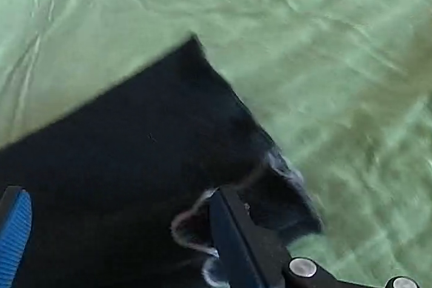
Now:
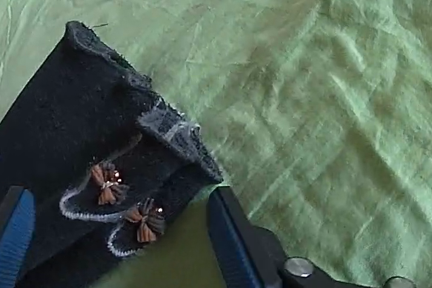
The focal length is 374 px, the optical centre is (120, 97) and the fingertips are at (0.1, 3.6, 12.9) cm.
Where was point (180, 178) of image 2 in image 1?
[296, 226]
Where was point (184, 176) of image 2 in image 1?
[300, 225]
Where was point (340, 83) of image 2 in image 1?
out of view
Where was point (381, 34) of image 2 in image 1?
out of view
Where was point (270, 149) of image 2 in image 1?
[369, 210]
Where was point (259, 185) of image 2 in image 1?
[356, 239]
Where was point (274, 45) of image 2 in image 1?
[379, 120]
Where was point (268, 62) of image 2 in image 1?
[374, 133]
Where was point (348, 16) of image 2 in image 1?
out of view
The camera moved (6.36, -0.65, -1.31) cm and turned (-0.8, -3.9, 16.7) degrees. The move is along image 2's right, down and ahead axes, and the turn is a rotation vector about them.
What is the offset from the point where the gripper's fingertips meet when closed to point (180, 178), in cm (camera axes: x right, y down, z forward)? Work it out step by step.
In image 1: (296, 226)
Lens distortion: too large to triangulate
Depth by eye ~ 13.7 cm
Right of the camera ~ 2.3 cm
Down from the camera ~ 3.1 cm
Offset = (right, down, depth) - fingertips = (2.3, 3.1, 13.7) - (0.1, 3.6, 12.9) = (2.2, -0.5, 0.8) cm
Between the fingers? maybe
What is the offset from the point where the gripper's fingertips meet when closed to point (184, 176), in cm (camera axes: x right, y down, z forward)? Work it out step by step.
In image 1: (300, 225)
Lens distortion: too large to triangulate
Depth by eye ~ 13.7 cm
Right of the camera = (x - centre x) * depth / focal length = (184 - 120) * 13.7 / 374 = 2.3 cm
Down from the camera = (y - centre y) * depth / focal length = (176 - 97) * 13.7 / 374 = 2.9 cm
Offset = (right, down, depth) - fingertips = (2.3, 2.9, 13.7) - (0.1, 3.6, 12.9) = (2.2, -0.7, 0.8) cm
Between the fingers? maybe
